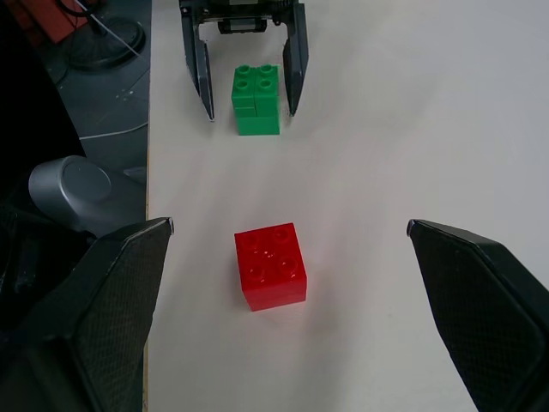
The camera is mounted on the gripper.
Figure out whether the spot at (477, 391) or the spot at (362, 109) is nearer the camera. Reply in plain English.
The spot at (477, 391), I think.
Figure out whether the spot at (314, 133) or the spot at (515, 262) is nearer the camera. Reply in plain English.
The spot at (515, 262), I think.
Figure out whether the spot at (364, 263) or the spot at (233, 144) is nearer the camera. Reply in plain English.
The spot at (364, 263), I think.
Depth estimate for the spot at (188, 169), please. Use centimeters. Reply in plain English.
That's 24.2cm.
